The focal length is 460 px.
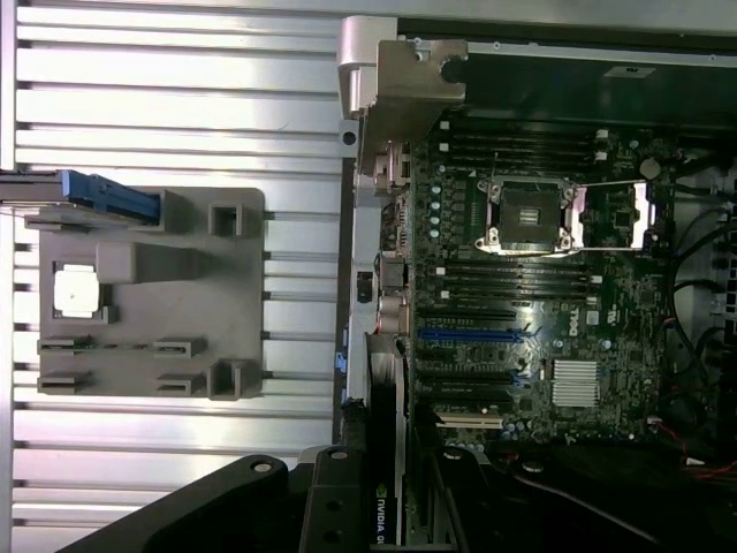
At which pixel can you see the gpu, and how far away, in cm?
[388, 460], 13.9 cm

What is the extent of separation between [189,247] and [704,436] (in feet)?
1.704

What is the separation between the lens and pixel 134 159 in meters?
0.445

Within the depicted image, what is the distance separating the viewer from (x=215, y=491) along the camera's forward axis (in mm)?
90

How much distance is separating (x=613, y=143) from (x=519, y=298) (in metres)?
0.173

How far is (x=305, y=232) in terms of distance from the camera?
0.449 metres

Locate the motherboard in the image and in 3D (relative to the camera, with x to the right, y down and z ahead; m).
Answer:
(540, 287), at (0.165, 0.005, 0.432)

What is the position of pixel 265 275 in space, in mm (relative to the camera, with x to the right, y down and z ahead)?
(-101, -6, 451)

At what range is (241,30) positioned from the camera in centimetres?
44.2

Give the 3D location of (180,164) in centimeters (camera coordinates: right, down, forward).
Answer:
(-18.5, -11.6, 44.6)

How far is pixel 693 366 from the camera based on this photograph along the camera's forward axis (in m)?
0.429

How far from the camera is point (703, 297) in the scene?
17.68 inches

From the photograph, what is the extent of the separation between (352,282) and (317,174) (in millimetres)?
199

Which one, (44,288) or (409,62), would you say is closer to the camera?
(409,62)

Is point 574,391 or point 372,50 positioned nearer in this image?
point 372,50

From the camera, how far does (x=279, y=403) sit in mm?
456

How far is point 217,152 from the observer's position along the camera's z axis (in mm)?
446

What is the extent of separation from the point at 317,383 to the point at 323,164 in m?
0.218

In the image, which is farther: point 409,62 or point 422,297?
point 422,297
